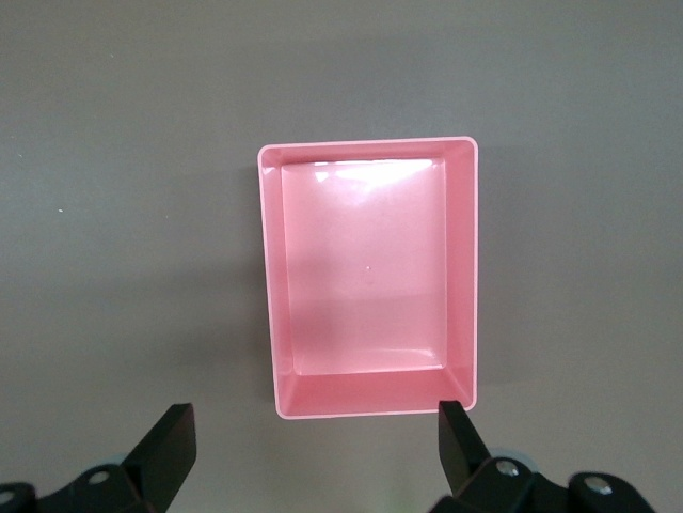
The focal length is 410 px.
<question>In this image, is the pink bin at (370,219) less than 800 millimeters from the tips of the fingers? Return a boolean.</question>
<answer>true</answer>
